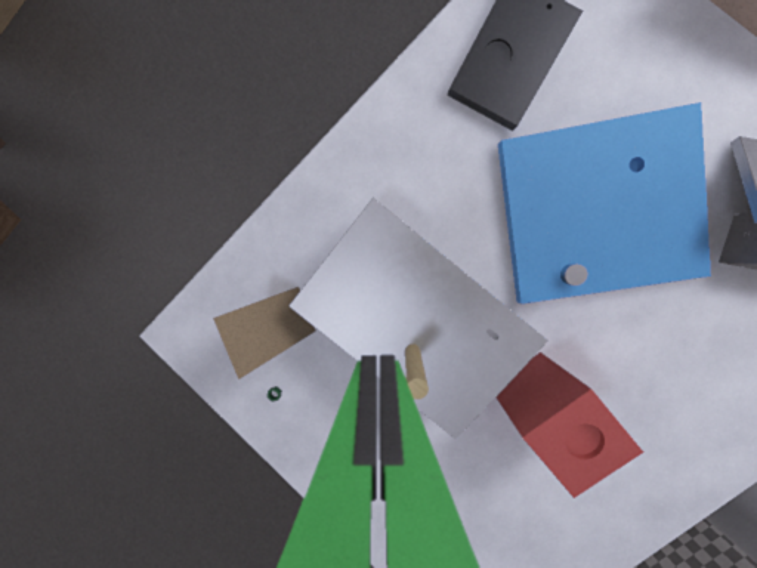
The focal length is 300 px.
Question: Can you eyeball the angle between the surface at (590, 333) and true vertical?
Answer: about 90°

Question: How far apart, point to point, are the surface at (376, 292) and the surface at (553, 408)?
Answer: about 16 cm

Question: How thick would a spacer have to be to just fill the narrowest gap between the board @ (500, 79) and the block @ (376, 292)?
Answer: about 12 cm

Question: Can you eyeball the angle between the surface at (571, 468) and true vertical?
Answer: about 90°

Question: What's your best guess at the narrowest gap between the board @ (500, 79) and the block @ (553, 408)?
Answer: about 21 cm

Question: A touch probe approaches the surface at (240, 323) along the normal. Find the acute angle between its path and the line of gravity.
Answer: about 69°

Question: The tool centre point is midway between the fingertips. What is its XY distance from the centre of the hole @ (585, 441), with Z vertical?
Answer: about 17 cm

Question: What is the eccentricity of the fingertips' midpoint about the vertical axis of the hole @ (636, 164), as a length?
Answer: about 24 cm

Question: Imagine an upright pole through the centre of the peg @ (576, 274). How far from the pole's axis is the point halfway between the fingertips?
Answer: about 16 cm

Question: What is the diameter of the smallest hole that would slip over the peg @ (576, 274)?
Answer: about 2 cm

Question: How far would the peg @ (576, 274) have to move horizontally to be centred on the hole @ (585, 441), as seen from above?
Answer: about 12 cm

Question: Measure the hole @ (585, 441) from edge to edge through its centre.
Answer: about 3 cm

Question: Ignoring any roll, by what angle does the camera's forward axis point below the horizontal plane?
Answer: about 83°

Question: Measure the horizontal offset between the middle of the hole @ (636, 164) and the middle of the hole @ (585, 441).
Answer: about 22 cm

